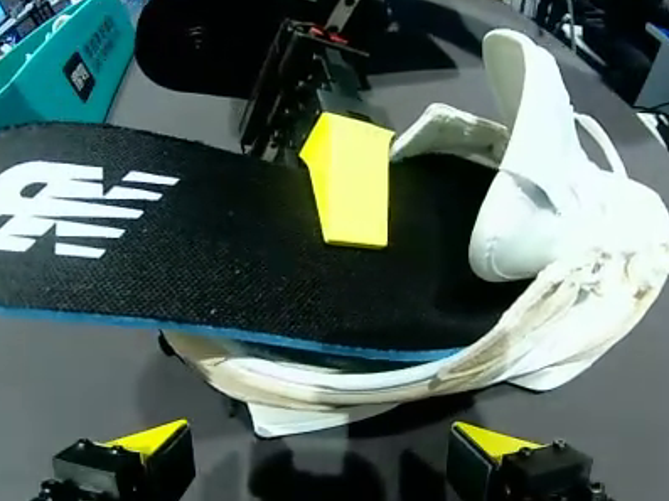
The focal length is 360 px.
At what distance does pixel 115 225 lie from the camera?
0.237 ft

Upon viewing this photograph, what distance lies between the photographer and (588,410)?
0.149 metres

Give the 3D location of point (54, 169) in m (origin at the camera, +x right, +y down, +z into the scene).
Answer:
(-0.069, -0.023, 0.068)

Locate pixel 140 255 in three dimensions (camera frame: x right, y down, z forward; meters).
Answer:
(-0.044, 0.000, 0.073)

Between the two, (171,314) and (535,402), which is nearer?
(171,314)

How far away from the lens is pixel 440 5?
1.371 ft

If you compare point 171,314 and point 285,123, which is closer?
point 171,314

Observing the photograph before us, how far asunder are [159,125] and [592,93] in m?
0.465

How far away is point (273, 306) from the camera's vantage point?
0.277 feet

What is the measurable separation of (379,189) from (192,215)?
55 mm

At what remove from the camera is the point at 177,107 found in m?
0.333

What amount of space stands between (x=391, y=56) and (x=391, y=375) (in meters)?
0.341

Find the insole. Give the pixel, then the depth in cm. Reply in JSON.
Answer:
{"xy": [182, 243], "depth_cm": 8.0}

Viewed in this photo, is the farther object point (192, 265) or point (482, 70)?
point (482, 70)

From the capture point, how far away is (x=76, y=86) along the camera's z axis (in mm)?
290

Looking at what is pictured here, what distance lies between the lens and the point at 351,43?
0.452ft

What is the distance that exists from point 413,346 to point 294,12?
14.8 centimetres

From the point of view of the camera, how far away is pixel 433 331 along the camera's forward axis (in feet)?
0.332
